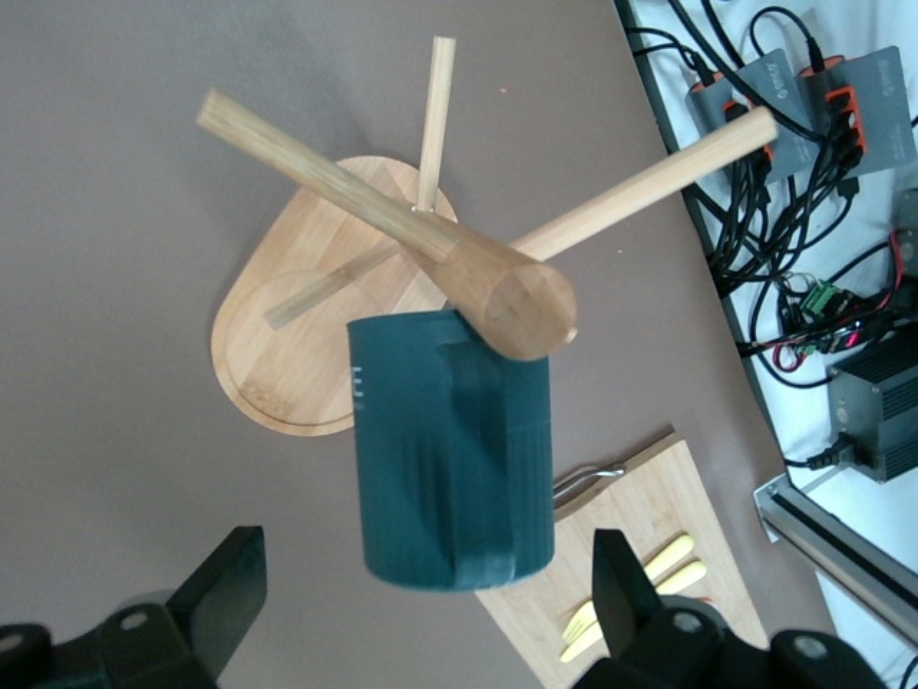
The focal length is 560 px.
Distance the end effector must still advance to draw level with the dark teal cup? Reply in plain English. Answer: Approx. 0.8 inches.
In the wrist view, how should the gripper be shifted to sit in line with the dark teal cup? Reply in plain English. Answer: 0.2 inches right and 1.6 inches up to line up with the dark teal cup.
